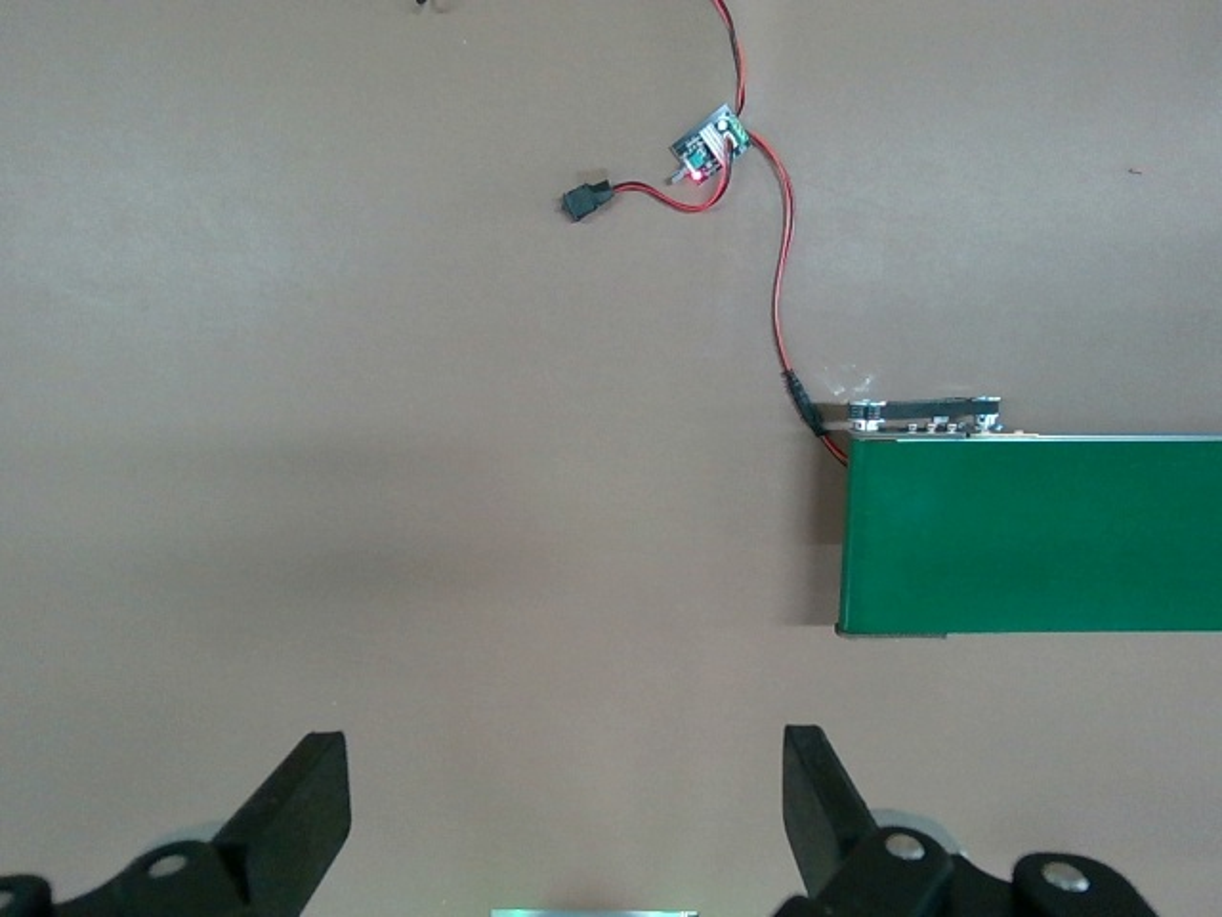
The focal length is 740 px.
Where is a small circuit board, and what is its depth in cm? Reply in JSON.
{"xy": [697, 151], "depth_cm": 54.7}
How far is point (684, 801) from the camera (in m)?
0.666
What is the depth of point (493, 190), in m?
0.561
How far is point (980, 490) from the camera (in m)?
0.536
